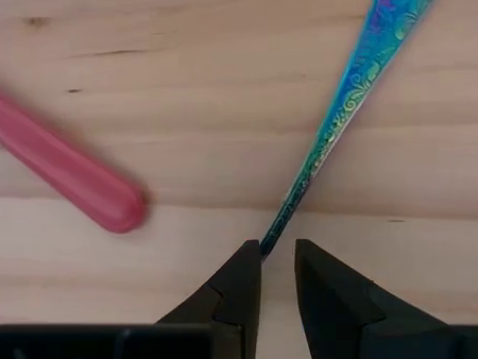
Input: If objects are stored in an array ordered by image column, with index 0 at the left, which gets the last index: the red handle @ [103, 194] or the blue patterned utensil handle @ [393, 16]?
a: the blue patterned utensil handle b: the red handle
Output: a
Input: If pixel rows were numbered from the bottom of the photo upward, which of the blue patterned utensil handle @ [393, 16] or the red handle @ [103, 194] would sit on a lower-numbered row?
a: the red handle b: the blue patterned utensil handle
Output: a
Input: If you spun the picture half a turn, which of the blue patterned utensil handle @ [393, 16] or the red handle @ [103, 194] would sit higher in the frame?
a: the red handle b: the blue patterned utensil handle
Output: a
Input: Which gripper side, left or right, should face the red handle @ [103, 194] for a sideways push, as the camera sees it?
a: right b: left
Output: b
Input: If one sentence says the blue patterned utensil handle @ [393, 16] is not left of centre and another says the blue patterned utensil handle @ [393, 16] is not right of centre, which sentence is wrong, the second or the first?
a: the second b: the first
Output: a
